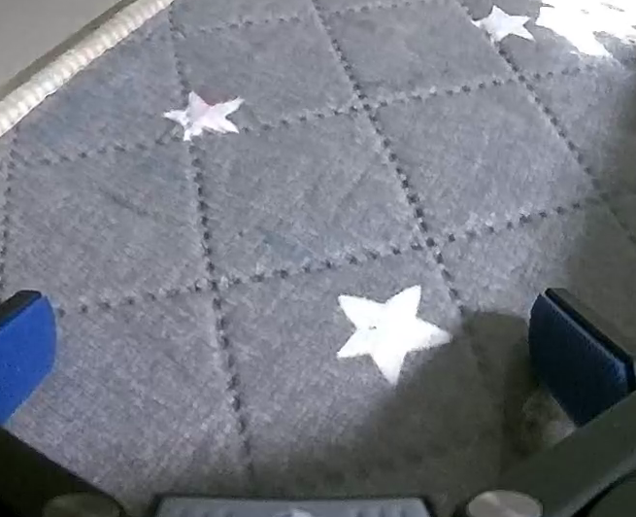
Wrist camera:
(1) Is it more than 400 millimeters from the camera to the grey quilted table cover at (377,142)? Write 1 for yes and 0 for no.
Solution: 0
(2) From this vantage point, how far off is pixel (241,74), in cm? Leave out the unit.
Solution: 21.8
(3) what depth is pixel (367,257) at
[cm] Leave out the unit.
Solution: 17.4
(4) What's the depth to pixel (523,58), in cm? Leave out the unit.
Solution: 22.7
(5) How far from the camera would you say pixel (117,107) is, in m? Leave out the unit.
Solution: 0.207
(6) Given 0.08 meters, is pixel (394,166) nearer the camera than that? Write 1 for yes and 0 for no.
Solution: 0
